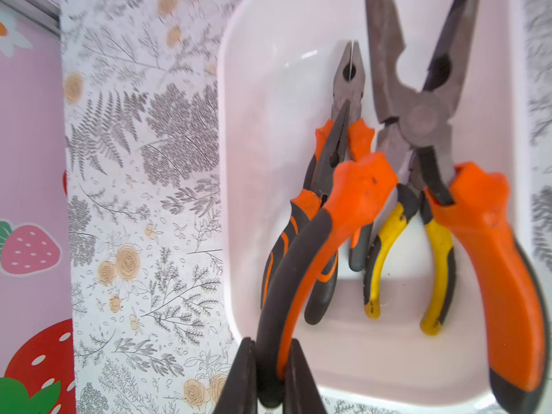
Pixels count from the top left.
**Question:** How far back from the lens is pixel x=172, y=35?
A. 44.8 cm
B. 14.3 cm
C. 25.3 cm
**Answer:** C

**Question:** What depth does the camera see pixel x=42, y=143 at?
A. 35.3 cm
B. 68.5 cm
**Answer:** A

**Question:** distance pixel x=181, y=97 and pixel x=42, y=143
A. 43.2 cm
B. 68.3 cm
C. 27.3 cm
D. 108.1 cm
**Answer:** C

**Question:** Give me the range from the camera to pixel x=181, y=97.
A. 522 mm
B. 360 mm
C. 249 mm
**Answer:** C

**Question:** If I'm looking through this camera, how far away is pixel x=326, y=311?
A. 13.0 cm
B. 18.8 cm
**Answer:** B

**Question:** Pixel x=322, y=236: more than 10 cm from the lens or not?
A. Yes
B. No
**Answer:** B

